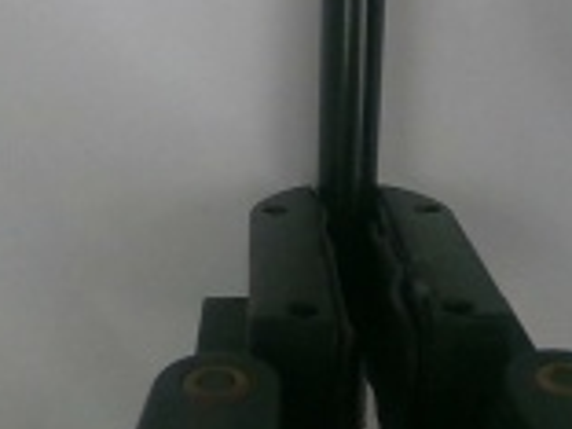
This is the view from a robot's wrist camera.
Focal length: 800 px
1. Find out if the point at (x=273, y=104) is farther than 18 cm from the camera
No
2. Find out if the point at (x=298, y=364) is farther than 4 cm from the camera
Yes
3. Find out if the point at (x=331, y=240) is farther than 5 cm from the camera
Yes
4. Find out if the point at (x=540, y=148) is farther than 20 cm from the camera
No
